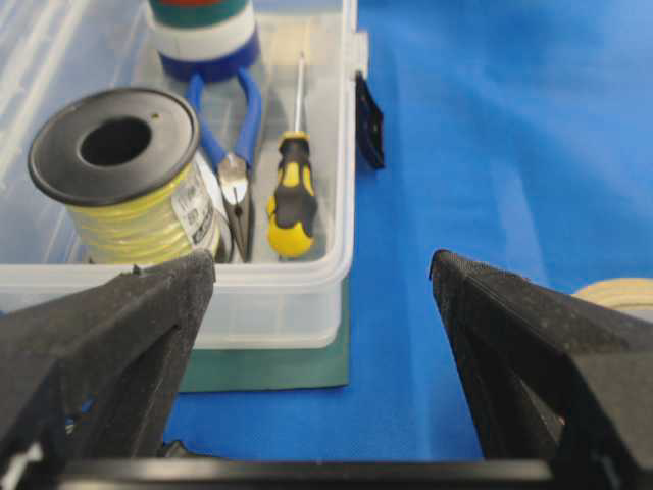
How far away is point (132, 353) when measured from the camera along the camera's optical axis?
0.378 ft

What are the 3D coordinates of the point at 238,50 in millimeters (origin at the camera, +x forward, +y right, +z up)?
(469, -56, 138)

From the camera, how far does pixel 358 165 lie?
1.388 feet

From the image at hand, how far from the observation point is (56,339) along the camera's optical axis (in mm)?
98

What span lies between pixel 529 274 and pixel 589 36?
240 millimetres

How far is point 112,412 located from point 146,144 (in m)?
0.222

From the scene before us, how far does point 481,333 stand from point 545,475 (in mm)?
46

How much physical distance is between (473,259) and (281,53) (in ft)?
0.766

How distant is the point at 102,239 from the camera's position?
1.051 feet

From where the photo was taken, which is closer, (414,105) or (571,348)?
(571,348)

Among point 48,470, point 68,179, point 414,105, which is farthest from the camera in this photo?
point 414,105

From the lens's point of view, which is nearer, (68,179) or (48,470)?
(48,470)

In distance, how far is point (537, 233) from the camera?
382mm

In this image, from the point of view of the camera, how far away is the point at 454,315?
0.479 feet

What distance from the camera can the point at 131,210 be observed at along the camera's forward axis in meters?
0.305

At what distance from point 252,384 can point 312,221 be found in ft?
0.326

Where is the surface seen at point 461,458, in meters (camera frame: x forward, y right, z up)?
(0.301, 0.068, -0.101)

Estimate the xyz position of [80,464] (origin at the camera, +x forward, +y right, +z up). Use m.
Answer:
(0.094, -0.034, -0.032)

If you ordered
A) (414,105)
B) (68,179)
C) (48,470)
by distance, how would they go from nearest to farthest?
(48,470), (68,179), (414,105)

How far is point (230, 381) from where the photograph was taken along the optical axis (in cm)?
33.3

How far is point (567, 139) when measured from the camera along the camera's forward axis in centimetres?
42.9

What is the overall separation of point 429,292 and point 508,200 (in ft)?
0.283

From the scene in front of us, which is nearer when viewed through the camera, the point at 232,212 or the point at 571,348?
the point at 571,348
